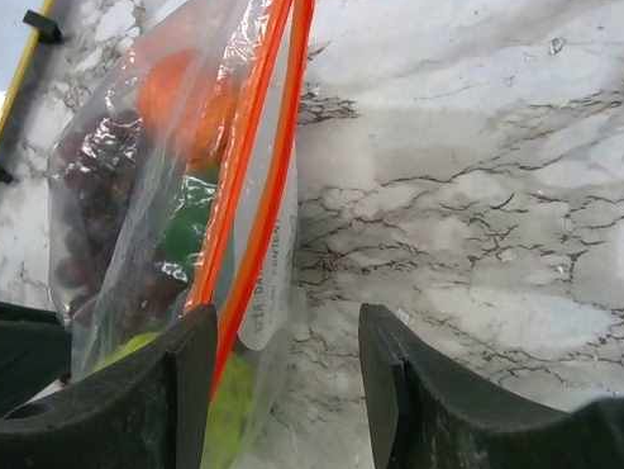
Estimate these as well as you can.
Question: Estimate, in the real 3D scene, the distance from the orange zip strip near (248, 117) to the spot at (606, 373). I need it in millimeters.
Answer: About 164 millimeters apart.

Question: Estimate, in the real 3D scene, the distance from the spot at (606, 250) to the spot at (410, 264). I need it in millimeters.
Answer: About 83 millimeters apart.

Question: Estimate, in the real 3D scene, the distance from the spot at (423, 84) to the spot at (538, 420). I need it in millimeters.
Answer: About 226 millimeters apart.

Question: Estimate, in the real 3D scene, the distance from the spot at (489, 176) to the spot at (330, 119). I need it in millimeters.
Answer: About 100 millimeters apart.

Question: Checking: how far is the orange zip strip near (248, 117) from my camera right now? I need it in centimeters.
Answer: 14.8 centimeters, roughly.

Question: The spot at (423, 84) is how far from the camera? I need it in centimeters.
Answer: It's about 26.4 centimeters away.

